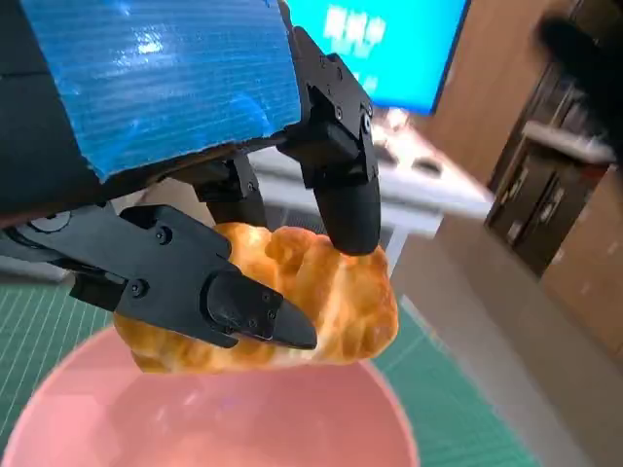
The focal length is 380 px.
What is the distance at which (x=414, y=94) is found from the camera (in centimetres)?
102.7

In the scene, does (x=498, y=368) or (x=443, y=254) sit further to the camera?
(x=443, y=254)

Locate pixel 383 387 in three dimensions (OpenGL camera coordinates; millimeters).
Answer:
(46, -96, -241)

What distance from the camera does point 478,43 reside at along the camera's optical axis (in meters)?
2.708

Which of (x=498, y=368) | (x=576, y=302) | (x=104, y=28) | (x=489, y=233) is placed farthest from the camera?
(x=489, y=233)

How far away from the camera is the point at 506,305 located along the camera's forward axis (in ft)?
6.774

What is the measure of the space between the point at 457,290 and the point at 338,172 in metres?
2.127

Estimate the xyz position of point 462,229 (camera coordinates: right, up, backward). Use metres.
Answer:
(1.178, 0.053, -2.939)

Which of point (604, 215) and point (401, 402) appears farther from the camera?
point (604, 215)

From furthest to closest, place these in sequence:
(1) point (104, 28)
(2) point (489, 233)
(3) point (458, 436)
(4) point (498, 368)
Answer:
(2) point (489, 233)
(4) point (498, 368)
(3) point (458, 436)
(1) point (104, 28)

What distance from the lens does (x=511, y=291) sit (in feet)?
7.316

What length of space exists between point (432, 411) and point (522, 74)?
292.3 cm

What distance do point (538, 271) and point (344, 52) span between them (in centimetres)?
204.5

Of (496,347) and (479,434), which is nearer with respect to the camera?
(479,434)

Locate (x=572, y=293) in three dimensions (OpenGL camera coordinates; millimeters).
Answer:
(1440, -315, -2073)

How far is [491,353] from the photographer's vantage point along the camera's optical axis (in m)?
1.663

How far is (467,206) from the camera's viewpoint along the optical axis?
956mm

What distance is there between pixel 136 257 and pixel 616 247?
2.390m

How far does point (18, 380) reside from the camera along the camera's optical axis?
28.4 cm

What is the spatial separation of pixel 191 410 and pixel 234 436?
0.117 ft

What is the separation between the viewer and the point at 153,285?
8.0 cm

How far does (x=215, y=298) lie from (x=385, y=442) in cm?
18.1

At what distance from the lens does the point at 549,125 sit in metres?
2.493
